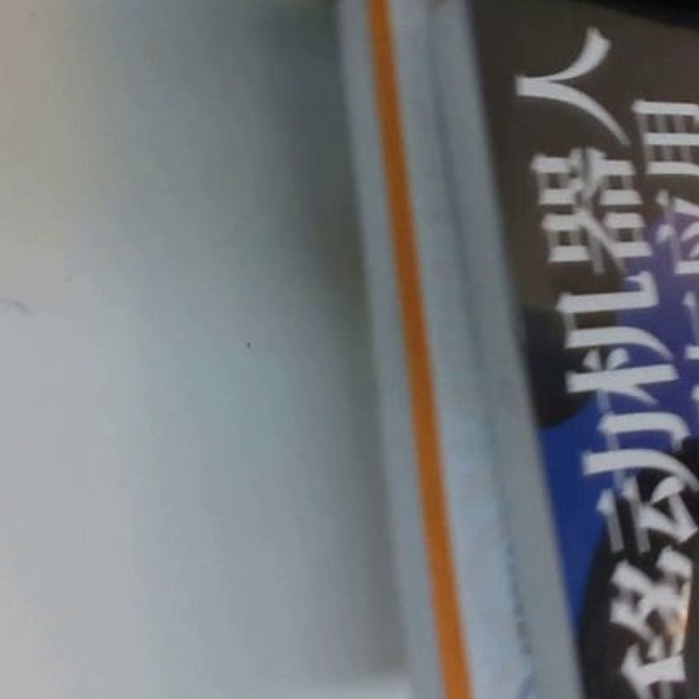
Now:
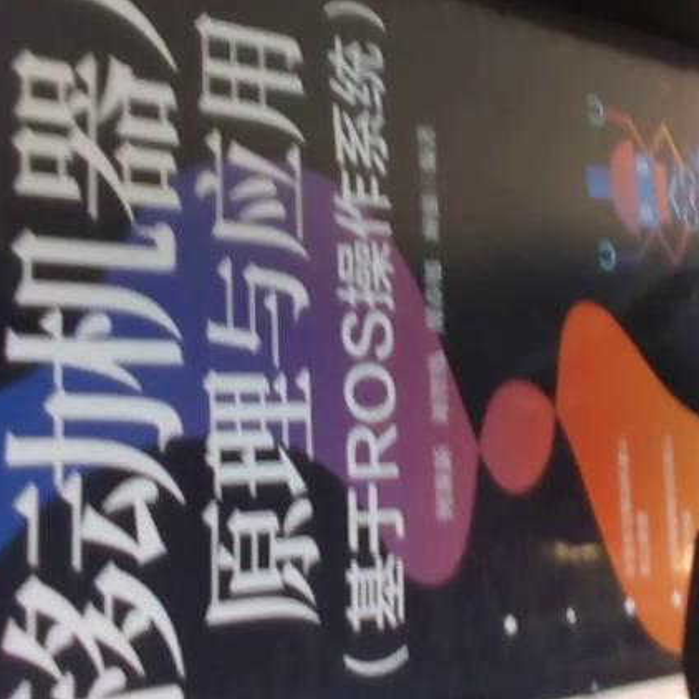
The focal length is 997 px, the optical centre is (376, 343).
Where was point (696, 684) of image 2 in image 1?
on the gripper
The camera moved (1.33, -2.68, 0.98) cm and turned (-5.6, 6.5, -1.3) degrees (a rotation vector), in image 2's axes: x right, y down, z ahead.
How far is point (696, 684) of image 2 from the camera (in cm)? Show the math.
Match in image 1: it moves with the camera, so can't triangulate
Estimated depth ~ 11.0 cm
